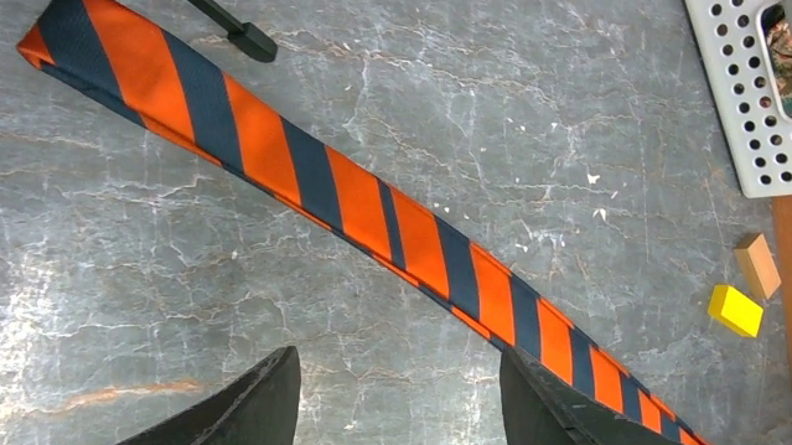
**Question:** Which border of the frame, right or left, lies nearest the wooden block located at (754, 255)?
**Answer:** Right

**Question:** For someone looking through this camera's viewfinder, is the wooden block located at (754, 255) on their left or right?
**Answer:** Right

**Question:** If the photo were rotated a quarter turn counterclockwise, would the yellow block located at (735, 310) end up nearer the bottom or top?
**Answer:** Top

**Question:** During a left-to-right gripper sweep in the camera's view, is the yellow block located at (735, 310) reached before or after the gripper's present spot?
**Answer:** After

